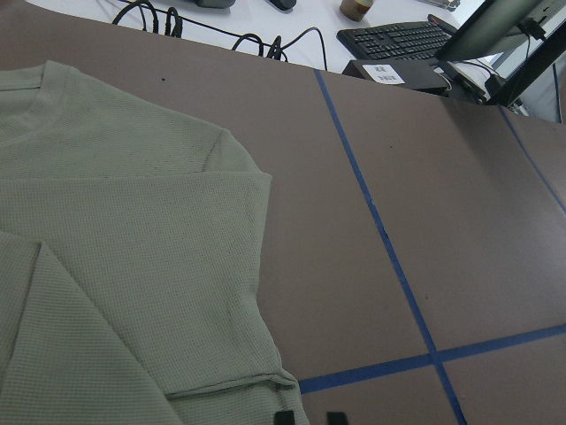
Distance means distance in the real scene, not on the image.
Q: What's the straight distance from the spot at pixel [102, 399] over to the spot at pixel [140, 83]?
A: Approx. 12 inches
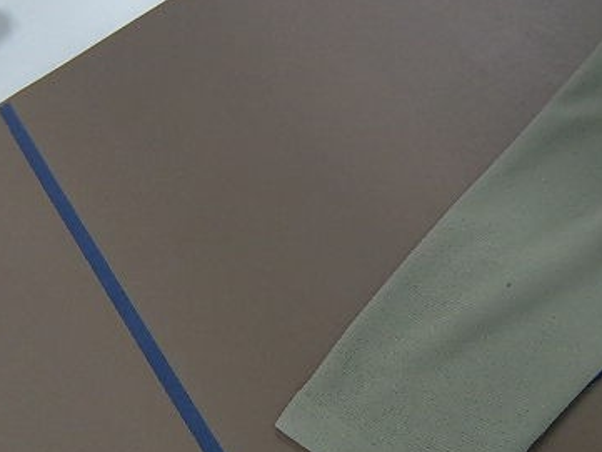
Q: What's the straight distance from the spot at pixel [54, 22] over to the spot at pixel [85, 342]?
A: Approx. 15 inches
